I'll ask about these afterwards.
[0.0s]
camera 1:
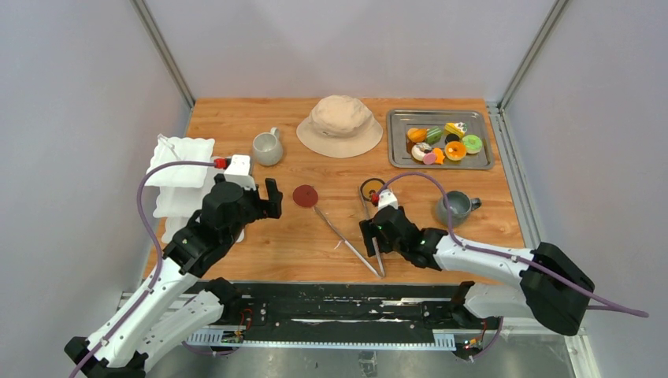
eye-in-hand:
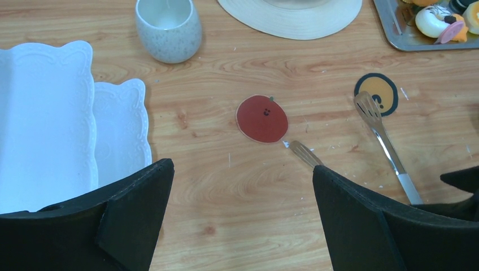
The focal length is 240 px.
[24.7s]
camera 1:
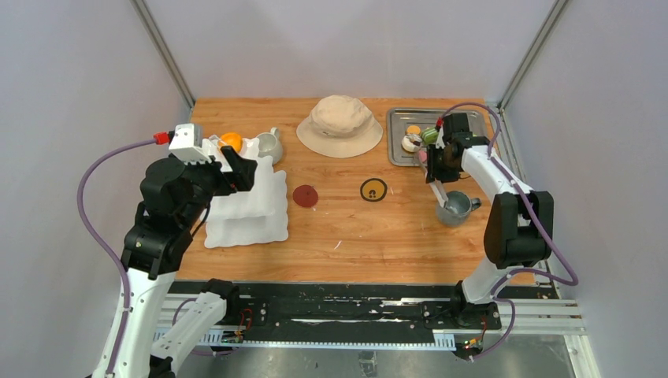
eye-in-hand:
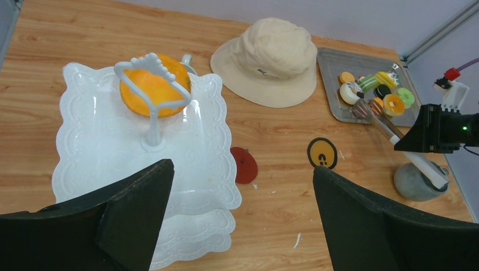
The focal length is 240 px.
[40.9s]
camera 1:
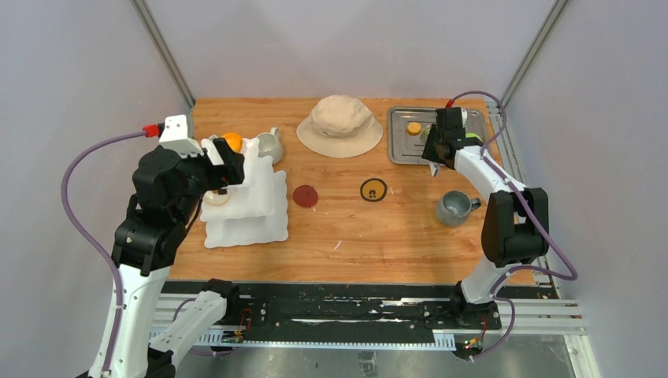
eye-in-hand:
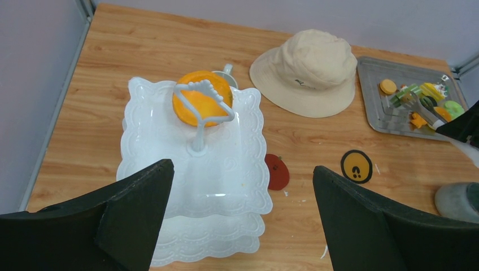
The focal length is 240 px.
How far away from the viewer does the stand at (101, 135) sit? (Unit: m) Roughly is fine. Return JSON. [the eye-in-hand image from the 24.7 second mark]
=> {"result_m": 0.21}
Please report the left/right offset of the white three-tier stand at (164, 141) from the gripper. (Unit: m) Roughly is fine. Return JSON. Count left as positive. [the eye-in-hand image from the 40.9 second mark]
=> {"left_m": 0.08}
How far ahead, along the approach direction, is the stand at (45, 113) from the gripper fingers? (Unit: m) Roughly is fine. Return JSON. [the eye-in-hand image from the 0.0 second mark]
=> {"result_m": 0.14}
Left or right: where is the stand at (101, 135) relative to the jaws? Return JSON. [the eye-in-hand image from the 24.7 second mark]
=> {"result": "left"}
